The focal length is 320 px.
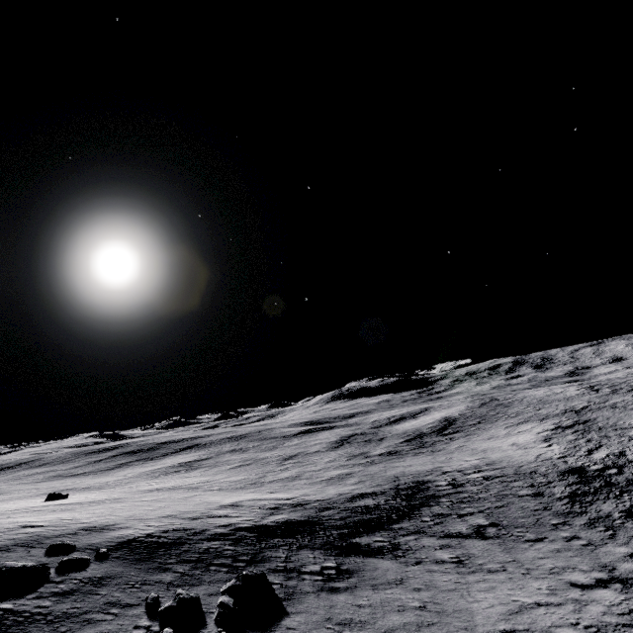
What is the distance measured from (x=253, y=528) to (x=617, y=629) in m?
16.6

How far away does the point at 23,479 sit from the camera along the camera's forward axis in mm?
63062

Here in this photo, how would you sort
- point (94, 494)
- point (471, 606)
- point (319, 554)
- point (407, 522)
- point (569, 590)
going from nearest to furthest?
1. point (471, 606)
2. point (569, 590)
3. point (319, 554)
4. point (407, 522)
5. point (94, 494)

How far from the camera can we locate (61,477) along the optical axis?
200ft

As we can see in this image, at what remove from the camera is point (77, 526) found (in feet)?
58.2

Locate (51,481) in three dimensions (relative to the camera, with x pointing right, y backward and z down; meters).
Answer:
(-48.17, -57.62, 29.98)

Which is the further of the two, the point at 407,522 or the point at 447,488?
the point at 447,488

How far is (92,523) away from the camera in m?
18.5

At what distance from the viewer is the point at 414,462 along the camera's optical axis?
36625mm

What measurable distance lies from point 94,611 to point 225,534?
8411 mm

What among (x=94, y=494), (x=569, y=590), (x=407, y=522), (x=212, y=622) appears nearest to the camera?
(x=212, y=622)

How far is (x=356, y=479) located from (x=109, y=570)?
921 inches

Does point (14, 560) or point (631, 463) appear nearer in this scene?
point (14, 560)

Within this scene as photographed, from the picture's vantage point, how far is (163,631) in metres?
9.58

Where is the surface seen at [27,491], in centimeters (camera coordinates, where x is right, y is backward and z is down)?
(-4459, -4878, 2691)

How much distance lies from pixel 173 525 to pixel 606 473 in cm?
3225

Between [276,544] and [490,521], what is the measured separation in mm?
13354

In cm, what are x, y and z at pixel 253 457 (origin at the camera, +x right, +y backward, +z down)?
(-1097, -5528, 2462)

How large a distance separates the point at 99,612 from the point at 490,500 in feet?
78.4

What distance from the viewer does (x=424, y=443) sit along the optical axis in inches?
1876

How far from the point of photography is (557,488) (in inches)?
944

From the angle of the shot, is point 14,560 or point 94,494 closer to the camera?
point 14,560

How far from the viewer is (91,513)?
2097 cm
